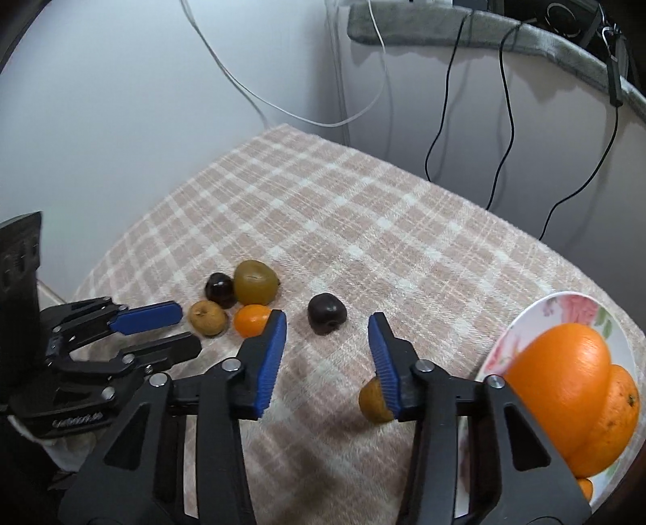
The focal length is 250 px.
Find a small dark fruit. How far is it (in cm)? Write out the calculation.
Position in the image: (326, 310)
Endpoints: (316, 295), (335, 329)
Size in the image = √((335 - 316)² + (329 - 295)²) = 39 px
Physical size ≈ 2.5 cm
Distance from the camera = focal length · physical size / size in the image = 250 · 2.5 / 39 = 16.0 cm
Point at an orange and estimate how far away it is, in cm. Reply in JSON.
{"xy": [250, 321], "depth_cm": 14.9}
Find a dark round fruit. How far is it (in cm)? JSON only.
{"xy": [218, 290], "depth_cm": 16.8}
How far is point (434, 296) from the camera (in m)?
0.159
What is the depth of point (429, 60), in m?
0.261
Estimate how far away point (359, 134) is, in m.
0.480
